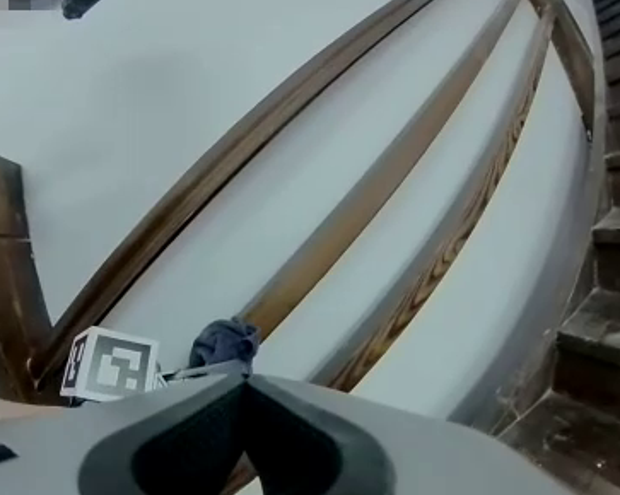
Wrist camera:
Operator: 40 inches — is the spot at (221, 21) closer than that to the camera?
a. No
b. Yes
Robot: b
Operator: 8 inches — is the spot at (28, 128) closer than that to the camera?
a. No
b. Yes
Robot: a
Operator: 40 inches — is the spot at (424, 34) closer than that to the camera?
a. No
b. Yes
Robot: b
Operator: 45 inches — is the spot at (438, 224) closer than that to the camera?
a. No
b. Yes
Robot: b
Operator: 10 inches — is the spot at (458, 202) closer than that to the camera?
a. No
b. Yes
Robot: a
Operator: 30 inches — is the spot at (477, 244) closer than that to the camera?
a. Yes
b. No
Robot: a
